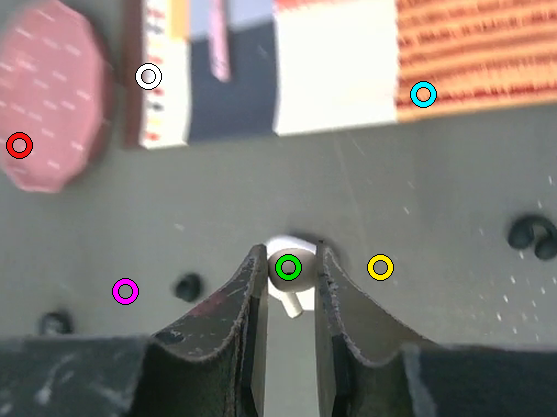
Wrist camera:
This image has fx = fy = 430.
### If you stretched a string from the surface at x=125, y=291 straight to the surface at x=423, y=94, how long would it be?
323mm

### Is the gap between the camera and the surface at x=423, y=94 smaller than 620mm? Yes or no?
Yes

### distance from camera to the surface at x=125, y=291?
422mm

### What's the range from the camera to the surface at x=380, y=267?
284mm

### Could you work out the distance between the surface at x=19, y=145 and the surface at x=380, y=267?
429mm

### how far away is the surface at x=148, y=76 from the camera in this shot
397mm

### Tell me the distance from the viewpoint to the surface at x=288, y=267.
143mm

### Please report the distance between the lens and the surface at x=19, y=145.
494mm

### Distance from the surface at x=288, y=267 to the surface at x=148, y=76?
314mm

